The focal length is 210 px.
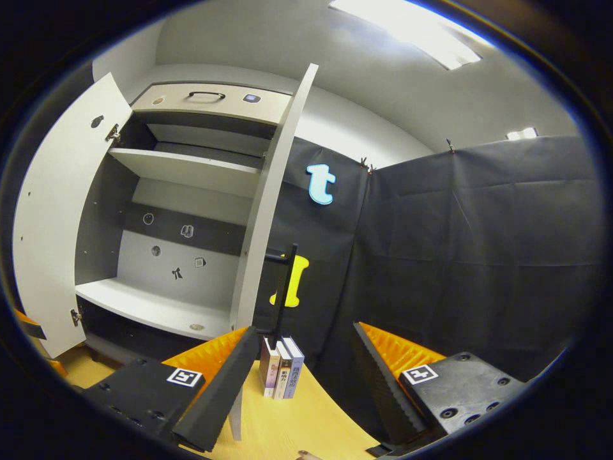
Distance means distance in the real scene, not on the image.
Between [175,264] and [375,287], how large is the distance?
0.967 metres

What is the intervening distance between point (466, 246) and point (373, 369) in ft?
2.752

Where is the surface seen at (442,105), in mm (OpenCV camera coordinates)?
(1365, -1417, 1304)

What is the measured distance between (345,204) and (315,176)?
0.913 feet

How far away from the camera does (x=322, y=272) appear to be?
3.725ft

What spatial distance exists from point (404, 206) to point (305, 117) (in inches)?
40.75

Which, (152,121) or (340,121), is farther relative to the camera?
(340,121)

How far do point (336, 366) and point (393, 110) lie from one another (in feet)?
8.539

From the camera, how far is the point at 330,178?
47.20 inches

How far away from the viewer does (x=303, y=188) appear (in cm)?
111.8

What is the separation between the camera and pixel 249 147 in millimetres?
628

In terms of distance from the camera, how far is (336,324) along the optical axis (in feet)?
3.725

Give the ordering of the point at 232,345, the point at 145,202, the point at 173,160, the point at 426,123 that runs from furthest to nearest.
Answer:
the point at 426,123 → the point at 145,202 → the point at 173,160 → the point at 232,345

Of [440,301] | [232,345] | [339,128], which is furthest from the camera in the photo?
[339,128]

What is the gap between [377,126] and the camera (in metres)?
1.665

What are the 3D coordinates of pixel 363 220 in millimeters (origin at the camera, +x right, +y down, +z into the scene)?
(369, -73, 1278)

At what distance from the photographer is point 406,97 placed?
1411mm

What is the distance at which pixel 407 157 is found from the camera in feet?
5.826

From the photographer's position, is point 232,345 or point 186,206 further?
point 186,206

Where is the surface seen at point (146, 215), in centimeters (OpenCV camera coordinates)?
(-55.1, -6.1, 54.4)

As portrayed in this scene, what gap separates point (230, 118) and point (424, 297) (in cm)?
102.9

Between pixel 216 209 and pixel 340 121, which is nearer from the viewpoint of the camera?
pixel 216 209

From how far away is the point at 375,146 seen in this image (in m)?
1.600
